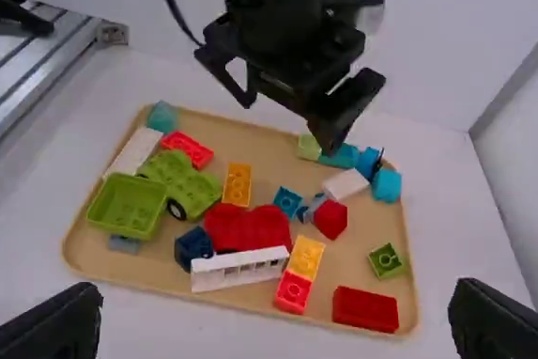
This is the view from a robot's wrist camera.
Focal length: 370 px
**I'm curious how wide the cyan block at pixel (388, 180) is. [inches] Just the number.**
1.5

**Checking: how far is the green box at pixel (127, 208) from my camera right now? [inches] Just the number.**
15.5

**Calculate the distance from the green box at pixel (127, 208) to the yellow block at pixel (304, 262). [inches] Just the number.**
7.8

